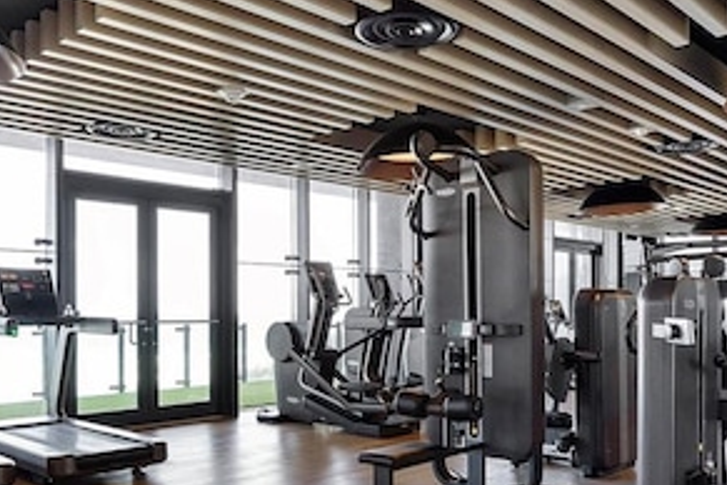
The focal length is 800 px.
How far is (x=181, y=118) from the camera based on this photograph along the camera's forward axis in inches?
287

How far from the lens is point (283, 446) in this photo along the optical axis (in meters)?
7.25

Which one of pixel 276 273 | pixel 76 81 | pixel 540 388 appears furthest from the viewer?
pixel 276 273

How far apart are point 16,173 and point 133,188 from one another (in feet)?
3.89

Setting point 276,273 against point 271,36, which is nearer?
point 271,36

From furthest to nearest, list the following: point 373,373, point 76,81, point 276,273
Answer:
point 276,273 > point 373,373 > point 76,81

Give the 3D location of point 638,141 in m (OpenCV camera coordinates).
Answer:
(2.84, -1.02, 8.37)

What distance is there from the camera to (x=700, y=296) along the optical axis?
3949 millimetres

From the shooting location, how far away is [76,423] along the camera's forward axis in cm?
694

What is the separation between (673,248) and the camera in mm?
6574

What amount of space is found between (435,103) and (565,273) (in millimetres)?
10003

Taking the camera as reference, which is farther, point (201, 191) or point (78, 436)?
point (201, 191)

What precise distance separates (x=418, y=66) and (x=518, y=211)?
1492 millimetres

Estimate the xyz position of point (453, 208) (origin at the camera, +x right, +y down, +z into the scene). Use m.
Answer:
(0.60, -0.21, 5.38)

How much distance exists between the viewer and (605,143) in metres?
8.41

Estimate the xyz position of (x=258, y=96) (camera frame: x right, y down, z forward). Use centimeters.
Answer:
(-85, -116, 665)

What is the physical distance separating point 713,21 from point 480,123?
2.94 m

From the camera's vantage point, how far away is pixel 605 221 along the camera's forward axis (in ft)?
49.0

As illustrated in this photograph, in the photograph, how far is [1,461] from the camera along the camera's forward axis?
5.31 meters

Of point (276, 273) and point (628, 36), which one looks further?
point (276, 273)

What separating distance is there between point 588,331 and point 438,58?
7.69ft

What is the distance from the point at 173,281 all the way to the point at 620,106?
5262 millimetres

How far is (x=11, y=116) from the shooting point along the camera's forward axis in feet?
23.3
